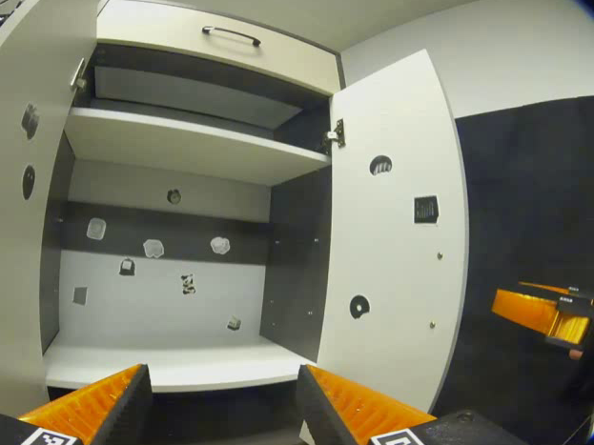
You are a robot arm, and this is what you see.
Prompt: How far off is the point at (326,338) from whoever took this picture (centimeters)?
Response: 48 cm

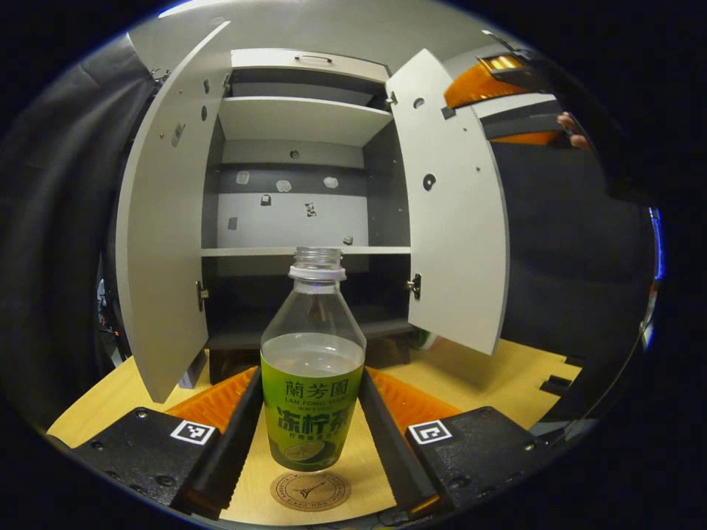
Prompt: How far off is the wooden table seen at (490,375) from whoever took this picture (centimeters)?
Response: 46 cm

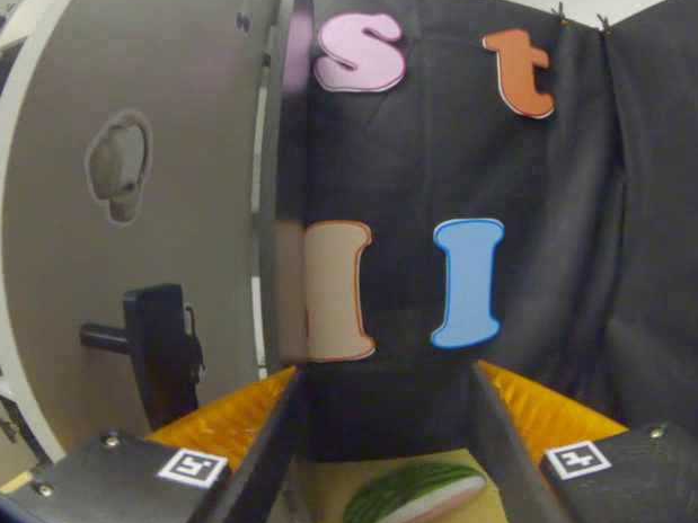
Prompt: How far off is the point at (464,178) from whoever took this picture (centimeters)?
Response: 69 cm

